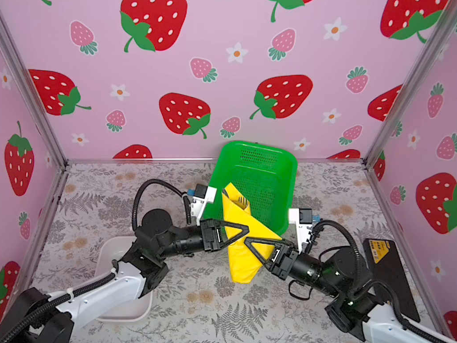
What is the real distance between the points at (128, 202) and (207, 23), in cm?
61.4
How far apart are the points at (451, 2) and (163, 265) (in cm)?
98.7
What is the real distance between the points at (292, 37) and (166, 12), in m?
0.363
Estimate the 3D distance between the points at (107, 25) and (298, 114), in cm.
66.8
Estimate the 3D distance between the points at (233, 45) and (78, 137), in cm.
64.2
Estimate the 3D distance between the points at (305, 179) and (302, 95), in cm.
30.2
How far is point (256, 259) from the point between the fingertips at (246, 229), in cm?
6.7
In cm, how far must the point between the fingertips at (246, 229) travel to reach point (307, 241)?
12.6
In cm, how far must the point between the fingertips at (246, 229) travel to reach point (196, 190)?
13.8
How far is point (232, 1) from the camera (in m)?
0.850
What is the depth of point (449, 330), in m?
0.887
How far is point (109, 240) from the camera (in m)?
0.952
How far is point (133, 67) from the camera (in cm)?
97.6
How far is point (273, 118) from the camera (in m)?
1.140
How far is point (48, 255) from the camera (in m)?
0.990
